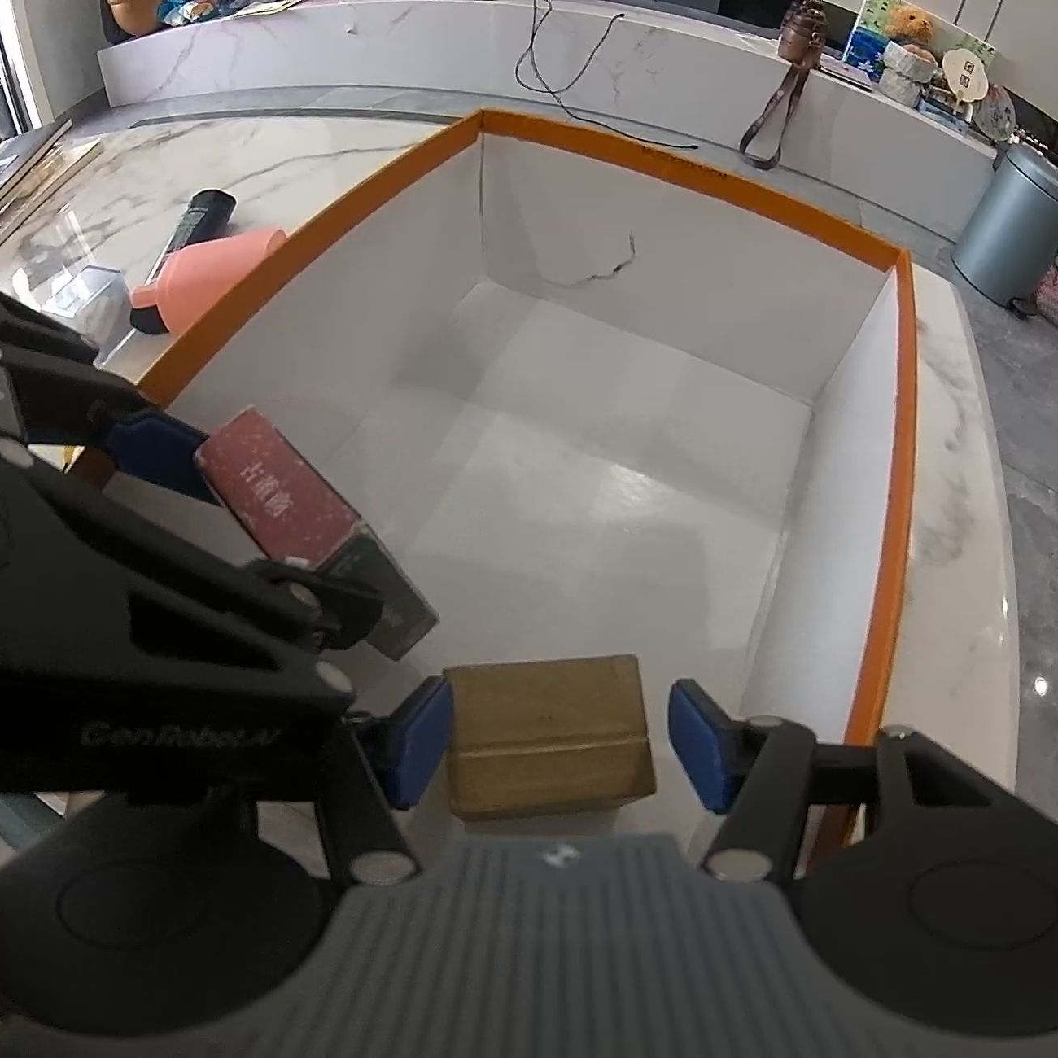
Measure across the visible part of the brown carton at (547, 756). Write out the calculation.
Actual size ≈ 4.3 cm
Opposite edges: (539, 661), (553, 814)
Size in the image = √((553 − 539)² + (814 − 661)²) = 154 px
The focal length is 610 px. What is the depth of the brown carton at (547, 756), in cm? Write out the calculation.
Distance = focal length × actual size / size in the image = 610 × 4.3 / 154 = 17.0 cm
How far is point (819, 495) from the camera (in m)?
0.236
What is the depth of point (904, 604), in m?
0.263
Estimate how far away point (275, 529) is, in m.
0.130
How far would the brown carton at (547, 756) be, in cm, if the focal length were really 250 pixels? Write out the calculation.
Distance = focal length × actual size / size in the image = 250 × 4.3 / 154 = 7.0 cm
